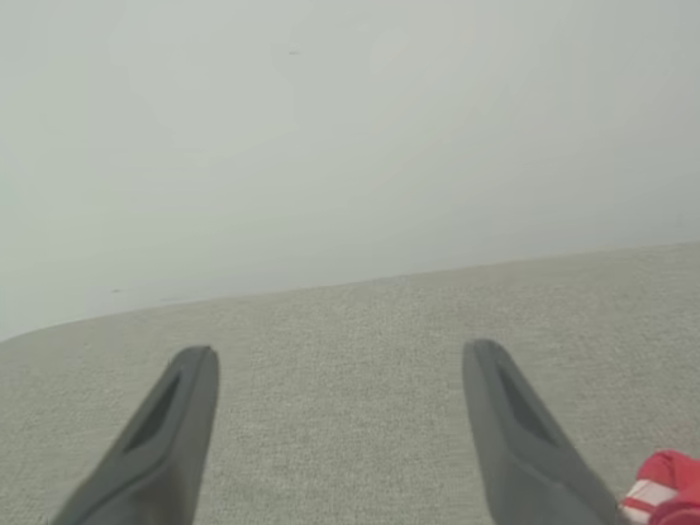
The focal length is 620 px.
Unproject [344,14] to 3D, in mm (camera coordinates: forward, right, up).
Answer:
(617, -4, 240)

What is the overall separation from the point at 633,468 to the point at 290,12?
52.8 cm

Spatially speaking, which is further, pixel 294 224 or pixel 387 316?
pixel 294 224

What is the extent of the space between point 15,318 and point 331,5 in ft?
1.877

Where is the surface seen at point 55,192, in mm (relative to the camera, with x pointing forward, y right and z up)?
(738, -345, 81)

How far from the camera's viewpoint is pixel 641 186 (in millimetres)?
644

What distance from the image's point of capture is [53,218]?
2.465ft

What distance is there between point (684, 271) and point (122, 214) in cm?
59.6

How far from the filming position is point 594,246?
67.5cm

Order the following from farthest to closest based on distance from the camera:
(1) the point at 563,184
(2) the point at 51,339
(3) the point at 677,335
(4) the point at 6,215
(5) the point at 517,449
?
1. (4) the point at 6,215
2. (1) the point at 563,184
3. (2) the point at 51,339
4. (3) the point at 677,335
5. (5) the point at 517,449

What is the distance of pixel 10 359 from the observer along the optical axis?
0.495 m

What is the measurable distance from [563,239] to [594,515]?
64.8 centimetres

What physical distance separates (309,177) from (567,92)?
28.0 cm

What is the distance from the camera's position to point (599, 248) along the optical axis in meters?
0.675

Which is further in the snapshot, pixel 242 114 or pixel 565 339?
pixel 242 114

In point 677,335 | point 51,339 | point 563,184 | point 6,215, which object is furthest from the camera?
point 6,215

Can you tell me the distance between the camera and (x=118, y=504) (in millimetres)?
72

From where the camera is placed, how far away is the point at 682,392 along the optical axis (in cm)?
29.1

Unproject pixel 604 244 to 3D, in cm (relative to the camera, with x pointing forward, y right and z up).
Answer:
(67.4, 28.1, 2.0)

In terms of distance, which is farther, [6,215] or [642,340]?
[6,215]

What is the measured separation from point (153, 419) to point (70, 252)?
0.753 m

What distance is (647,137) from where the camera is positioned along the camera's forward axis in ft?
2.047

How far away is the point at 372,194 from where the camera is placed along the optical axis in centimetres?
68.5
